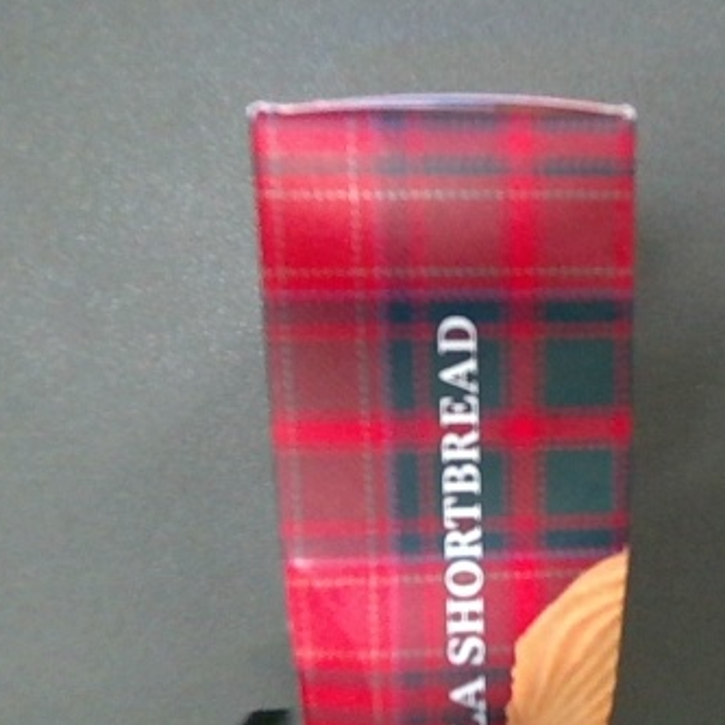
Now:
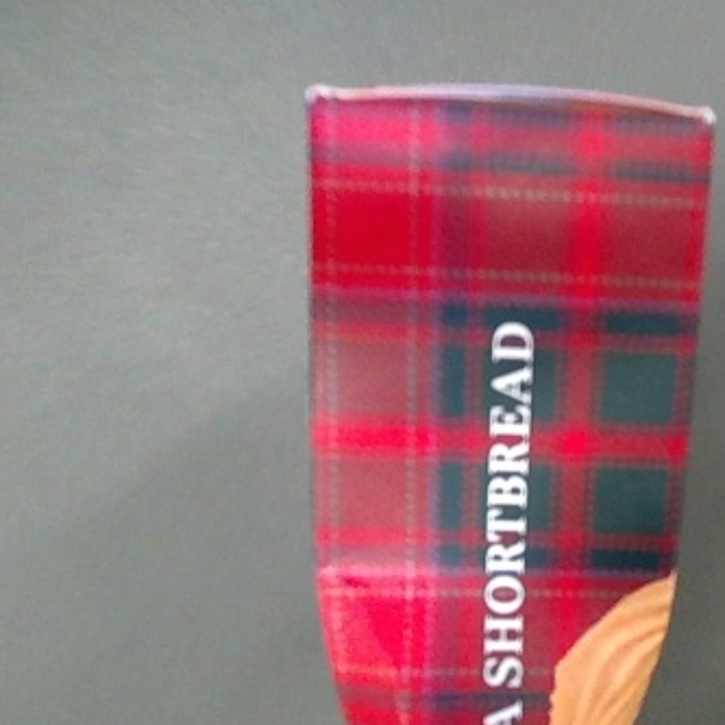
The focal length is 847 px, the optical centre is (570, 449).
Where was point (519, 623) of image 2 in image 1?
moved
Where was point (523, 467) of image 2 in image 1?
moved
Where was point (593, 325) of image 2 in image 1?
moved
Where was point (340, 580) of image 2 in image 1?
moved
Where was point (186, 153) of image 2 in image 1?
[15, 28]
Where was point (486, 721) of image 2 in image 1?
moved
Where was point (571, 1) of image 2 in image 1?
out of view
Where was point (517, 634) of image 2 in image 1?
moved
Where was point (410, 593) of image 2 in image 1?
moved
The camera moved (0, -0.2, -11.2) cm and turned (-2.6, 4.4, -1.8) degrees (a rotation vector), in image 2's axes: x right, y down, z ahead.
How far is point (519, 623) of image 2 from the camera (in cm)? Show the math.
In image 1: it moved, so can't triangulate
Depth by eye ~ 9.1 cm
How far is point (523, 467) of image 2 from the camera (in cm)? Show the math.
In image 1: it moved, so can't triangulate
Depth by eye ~ 8.8 cm
